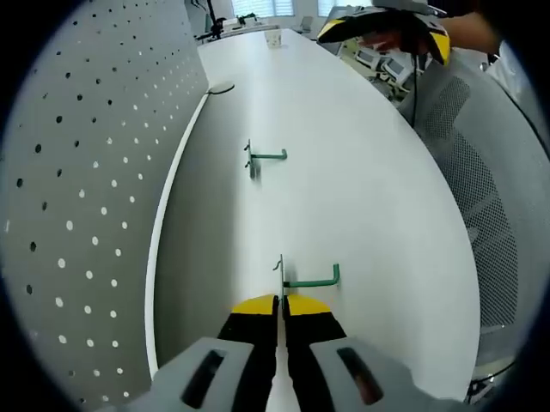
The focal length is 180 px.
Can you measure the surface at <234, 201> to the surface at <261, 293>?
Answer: Looks like 9.0 centimetres.
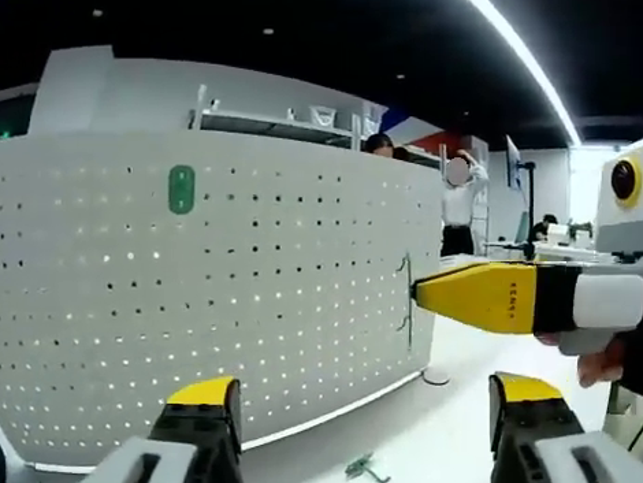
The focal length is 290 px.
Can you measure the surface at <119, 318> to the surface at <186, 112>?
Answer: Looks like 273.7 centimetres.
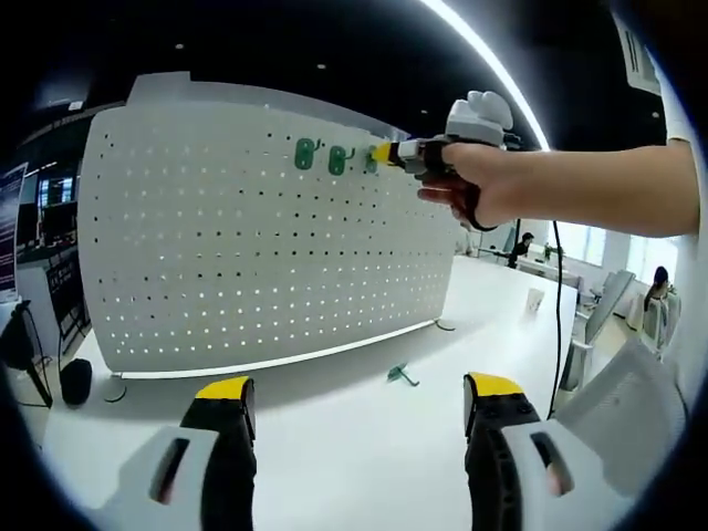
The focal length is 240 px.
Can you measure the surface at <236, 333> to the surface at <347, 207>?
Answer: Looks like 24.5 centimetres.
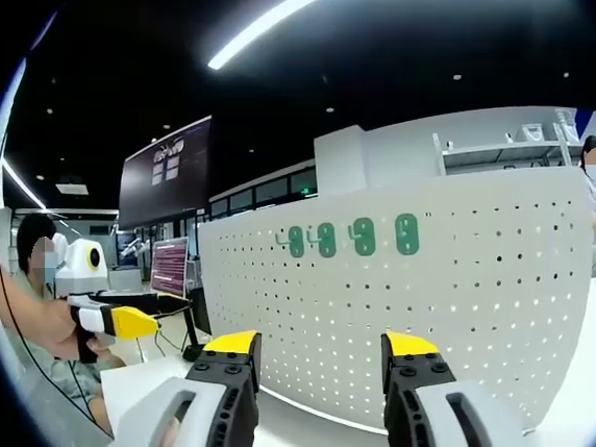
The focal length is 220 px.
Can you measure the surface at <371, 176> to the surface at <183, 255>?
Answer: Looks like 259.5 centimetres.
